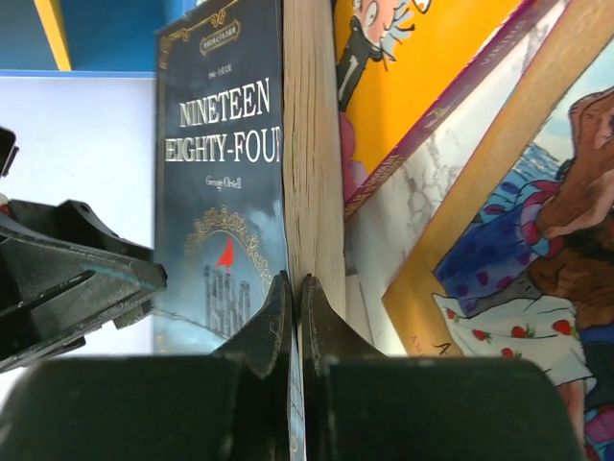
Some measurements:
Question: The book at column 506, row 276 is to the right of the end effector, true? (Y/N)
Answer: Y

